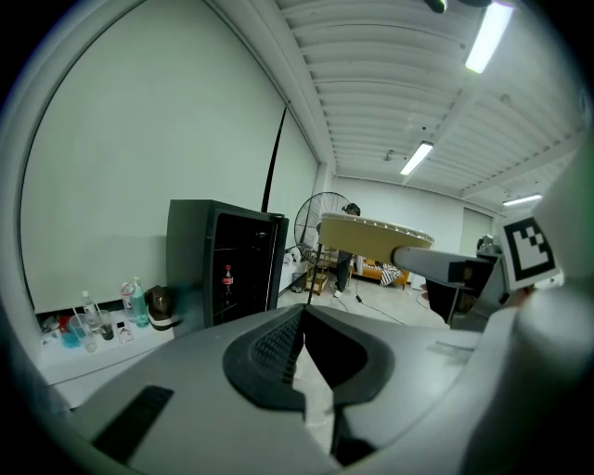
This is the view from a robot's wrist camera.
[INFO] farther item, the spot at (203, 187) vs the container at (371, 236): spot at (203, 187)
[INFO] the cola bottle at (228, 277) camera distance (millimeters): 658
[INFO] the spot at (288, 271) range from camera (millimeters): 2264
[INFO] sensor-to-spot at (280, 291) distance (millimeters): 2143
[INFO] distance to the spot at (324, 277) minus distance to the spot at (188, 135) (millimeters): 1944
